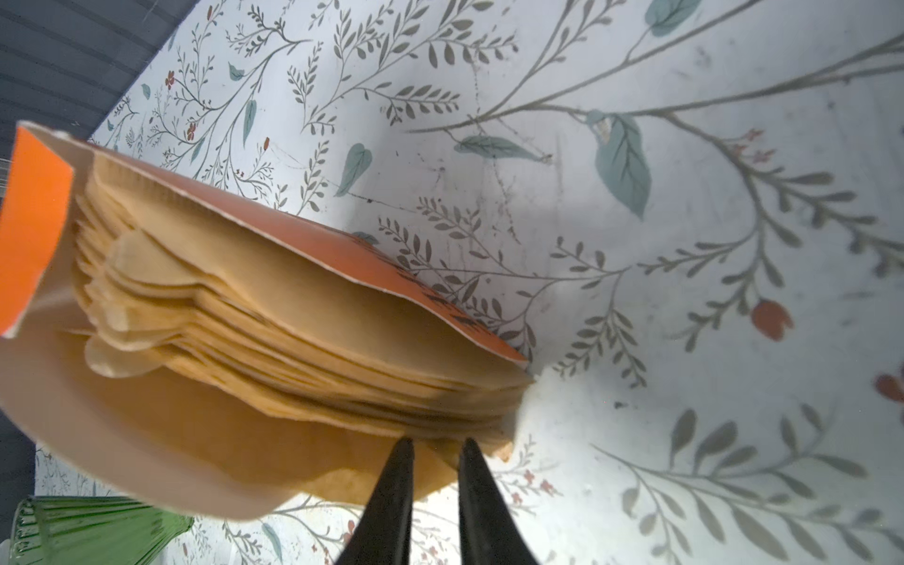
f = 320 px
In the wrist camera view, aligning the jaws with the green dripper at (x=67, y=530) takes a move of 210 millimeters left and 117 millimeters down.
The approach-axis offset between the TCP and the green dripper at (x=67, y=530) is 41 millimeters.
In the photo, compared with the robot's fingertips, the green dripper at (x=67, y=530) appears lower.
